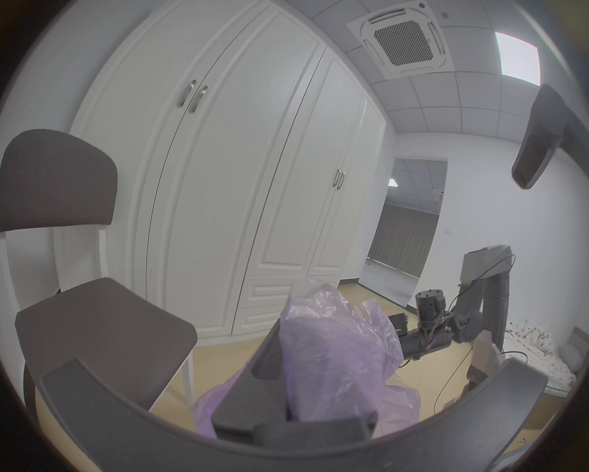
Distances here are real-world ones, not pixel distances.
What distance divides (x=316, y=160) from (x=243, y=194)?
16.10 inches

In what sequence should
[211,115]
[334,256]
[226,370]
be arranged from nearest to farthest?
1. [211,115]
2. [226,370]
3. [334,256]

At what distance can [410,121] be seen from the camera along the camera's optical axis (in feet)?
6.298

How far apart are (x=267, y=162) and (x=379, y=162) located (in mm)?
2297

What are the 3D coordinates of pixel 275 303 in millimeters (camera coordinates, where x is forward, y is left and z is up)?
(850, 105, -373)

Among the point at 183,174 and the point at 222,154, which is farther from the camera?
the point at 222,154

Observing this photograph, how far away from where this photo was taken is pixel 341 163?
2.804 feet

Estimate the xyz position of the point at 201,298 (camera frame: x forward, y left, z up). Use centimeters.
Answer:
(58.6, 39.0, -26.0)

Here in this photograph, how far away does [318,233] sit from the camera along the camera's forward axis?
90.1 cm

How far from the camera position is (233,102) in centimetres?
44.5

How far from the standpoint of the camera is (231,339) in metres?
0.741

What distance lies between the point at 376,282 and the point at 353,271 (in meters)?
1.052

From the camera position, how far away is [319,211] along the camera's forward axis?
2.800 feet

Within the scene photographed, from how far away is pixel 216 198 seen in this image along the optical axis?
1.724ft

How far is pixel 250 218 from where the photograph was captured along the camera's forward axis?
0.629 metres

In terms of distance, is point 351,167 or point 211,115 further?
point 351,167

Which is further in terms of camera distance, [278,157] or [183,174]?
[278,157]

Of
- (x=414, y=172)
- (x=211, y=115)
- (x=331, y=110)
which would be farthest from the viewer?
(x=414, y=172)

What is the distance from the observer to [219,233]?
569 mm

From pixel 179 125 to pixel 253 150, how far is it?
0.275 metres

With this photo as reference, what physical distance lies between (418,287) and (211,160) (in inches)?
108.80

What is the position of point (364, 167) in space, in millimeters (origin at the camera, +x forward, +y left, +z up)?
(1003, -492, 486)

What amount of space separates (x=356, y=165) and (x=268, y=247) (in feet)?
2.503
